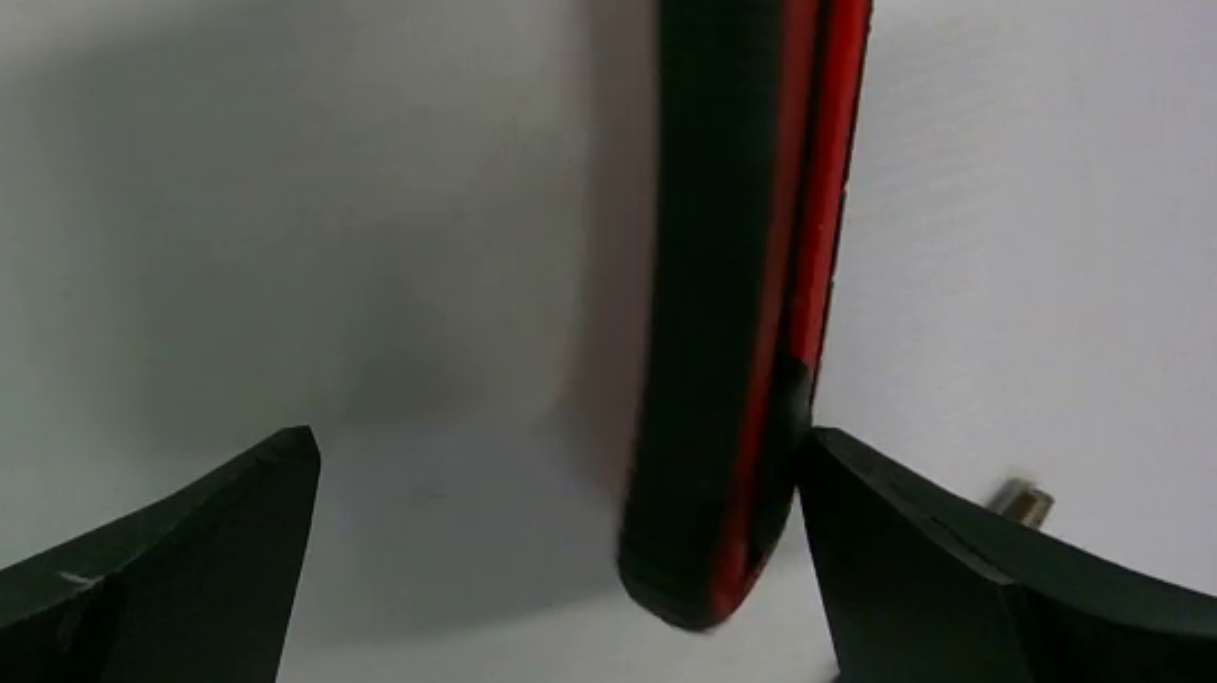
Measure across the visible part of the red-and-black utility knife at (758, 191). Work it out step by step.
Physical size ≈ 2.5 cm
Opposite edges: (660, 178), (842, 203)
Apparent size = sqrt((842 - 660)^2 + (203 - 178)^2) = 184 px
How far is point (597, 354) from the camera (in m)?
0.155
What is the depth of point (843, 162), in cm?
12.0
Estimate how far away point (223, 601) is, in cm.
10.9
